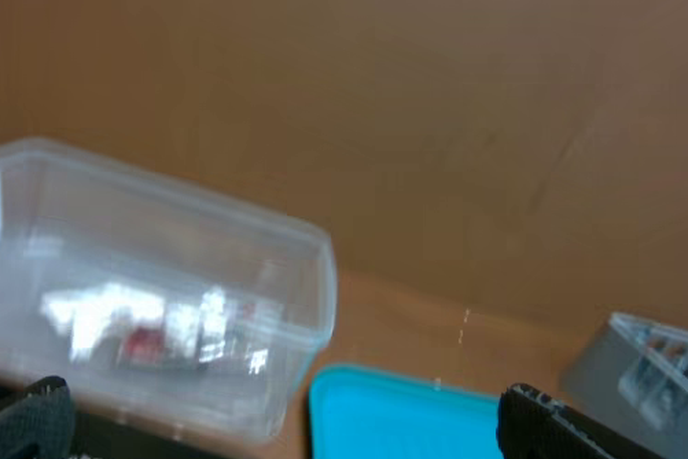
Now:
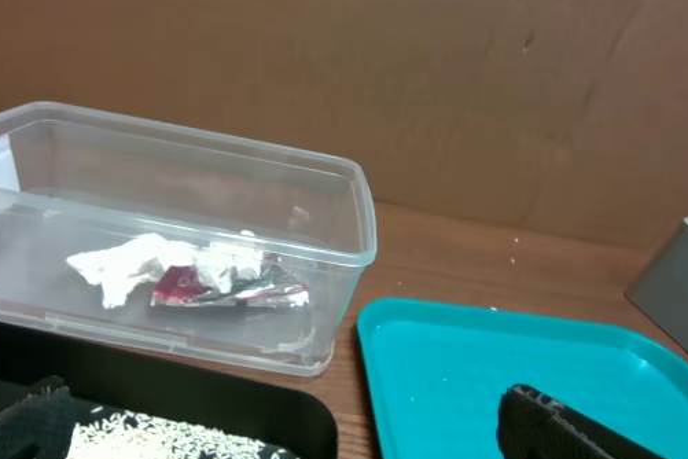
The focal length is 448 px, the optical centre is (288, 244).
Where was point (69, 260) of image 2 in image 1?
[42, 299]
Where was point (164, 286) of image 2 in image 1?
[132, 334]
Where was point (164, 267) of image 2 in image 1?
[134, 316]
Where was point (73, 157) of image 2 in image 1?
[59, 195]
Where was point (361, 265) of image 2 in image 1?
[318, 343]
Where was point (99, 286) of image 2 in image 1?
[69, 327]
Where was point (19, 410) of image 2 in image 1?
on the gripper
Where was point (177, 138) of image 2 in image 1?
[162, 191]
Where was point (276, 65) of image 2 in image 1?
[263, 130]
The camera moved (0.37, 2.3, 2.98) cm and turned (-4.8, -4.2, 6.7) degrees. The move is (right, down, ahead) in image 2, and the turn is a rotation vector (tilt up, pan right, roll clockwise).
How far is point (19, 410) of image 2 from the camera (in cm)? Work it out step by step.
Match in image 1: it moves with the camera, so can't triangulate
Estimated depth ≈ 7.7 cm
